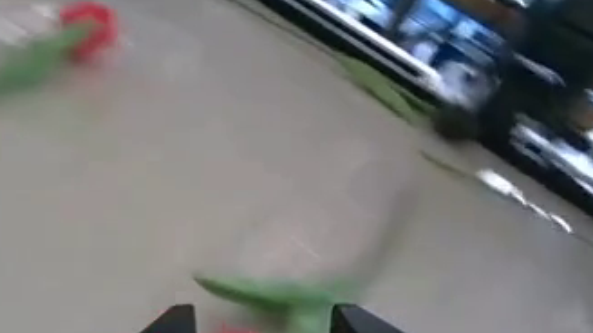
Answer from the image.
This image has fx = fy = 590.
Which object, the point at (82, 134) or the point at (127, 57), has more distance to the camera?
the point at (127, 57)
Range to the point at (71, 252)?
26.2 cm
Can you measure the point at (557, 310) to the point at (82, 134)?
36.3 cm
